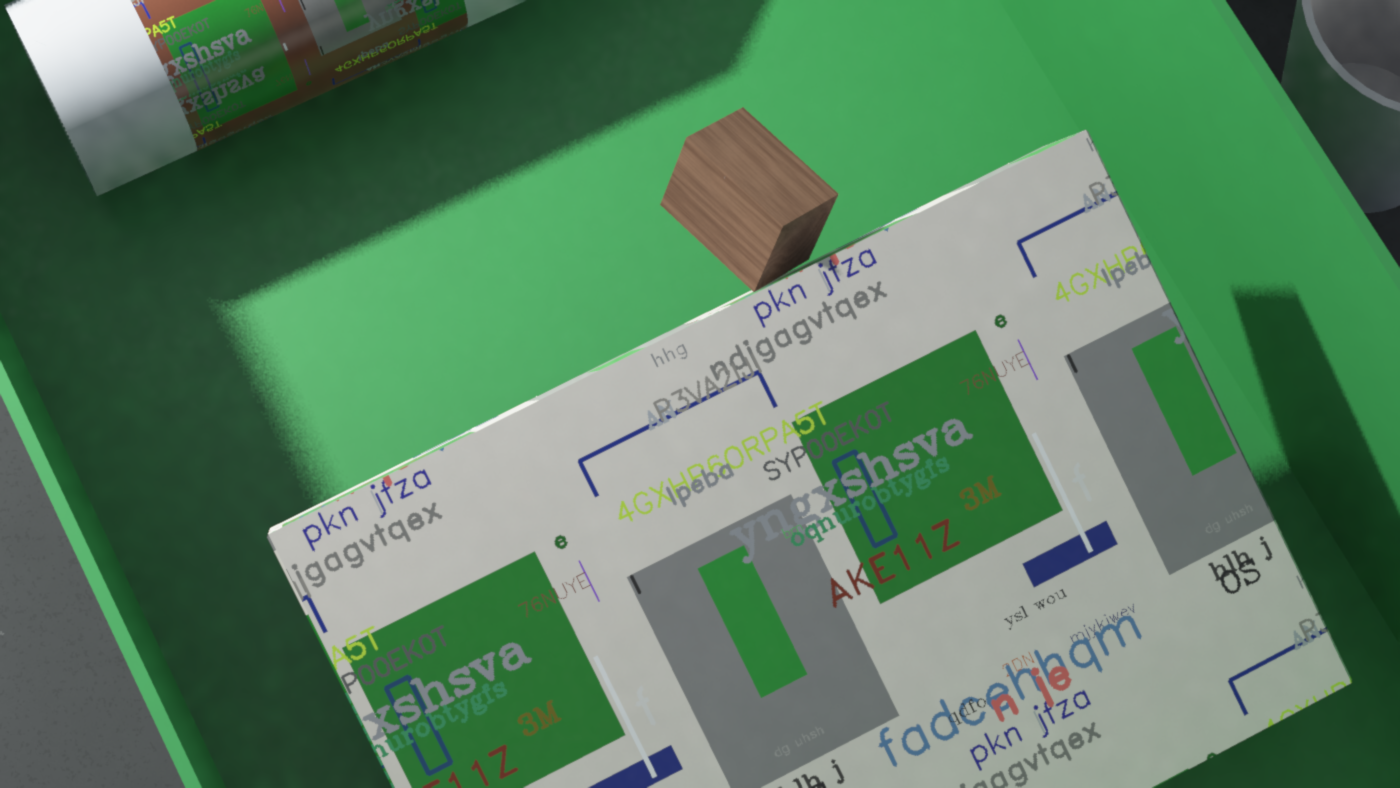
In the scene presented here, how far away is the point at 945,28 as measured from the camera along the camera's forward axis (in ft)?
3.58

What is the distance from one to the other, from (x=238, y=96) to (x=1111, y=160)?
323mm

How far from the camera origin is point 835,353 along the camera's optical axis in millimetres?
907

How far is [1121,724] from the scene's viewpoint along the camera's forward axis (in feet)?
3.01

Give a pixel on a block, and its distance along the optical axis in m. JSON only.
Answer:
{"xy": [748, 198], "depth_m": 0.904}

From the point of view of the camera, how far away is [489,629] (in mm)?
891

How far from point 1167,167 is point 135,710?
0.41m

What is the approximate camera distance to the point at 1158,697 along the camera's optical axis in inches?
36.24

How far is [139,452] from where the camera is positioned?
40.50 inches

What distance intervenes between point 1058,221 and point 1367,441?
0.445 ft

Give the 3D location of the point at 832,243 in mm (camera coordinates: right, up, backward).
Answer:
(50, 56, -1061)

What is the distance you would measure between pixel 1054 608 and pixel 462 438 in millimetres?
198

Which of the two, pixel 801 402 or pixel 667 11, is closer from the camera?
pixel 801 402

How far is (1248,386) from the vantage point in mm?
1036

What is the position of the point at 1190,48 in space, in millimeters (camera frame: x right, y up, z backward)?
(163, 115, -944)

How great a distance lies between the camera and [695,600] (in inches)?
35.43

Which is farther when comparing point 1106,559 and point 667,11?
point 667,11

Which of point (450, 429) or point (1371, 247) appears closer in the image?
point (1371, 247)
